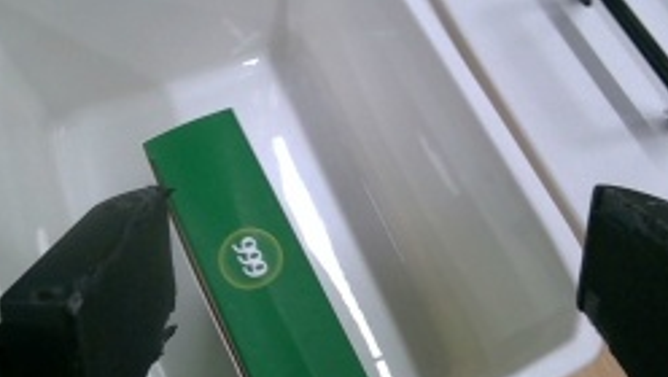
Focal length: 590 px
quick check: the spot at pixel 588,87 or the green box @ 265,278 closer to cam?
Answer:
green box @ 265,278
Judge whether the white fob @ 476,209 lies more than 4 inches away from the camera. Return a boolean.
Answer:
not in the image
At what distance from the camera does the spot at pixel 49,22 appear? (Unit: inches) Roughly is fine. Leave out the unit.
Answer:
11
How long would a straight line from the spot at pixel 375,375 to the spot at pixel 146,100 be? (Unit: inches) Roughly is fine. Leave out the unit.
Answer:
8
